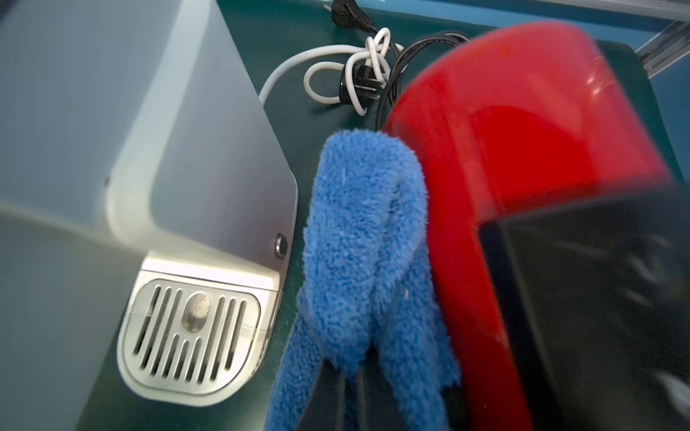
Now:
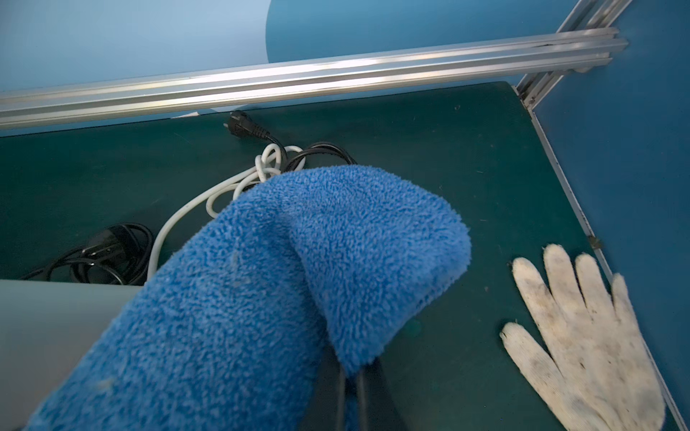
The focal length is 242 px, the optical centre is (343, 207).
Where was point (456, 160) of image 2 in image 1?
hidden
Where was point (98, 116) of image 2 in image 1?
out of view
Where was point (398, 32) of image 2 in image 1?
out of view
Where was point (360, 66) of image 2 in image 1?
out of view
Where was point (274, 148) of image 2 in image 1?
[386, 34]
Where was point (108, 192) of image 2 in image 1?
hidden
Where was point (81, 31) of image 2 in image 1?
out of view
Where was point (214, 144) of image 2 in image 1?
[307, 27]
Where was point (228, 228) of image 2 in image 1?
moved
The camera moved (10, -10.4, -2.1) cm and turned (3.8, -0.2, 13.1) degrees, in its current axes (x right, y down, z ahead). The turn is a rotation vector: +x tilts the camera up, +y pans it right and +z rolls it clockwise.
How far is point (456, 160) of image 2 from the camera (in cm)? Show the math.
Same point in image 1: hidden, so can't triangulate
Depth ≈ 35.1 cm
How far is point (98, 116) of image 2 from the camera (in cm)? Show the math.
Same point in image 1: out of view, so can't triangulate
Depth ≈ 32.7 cm
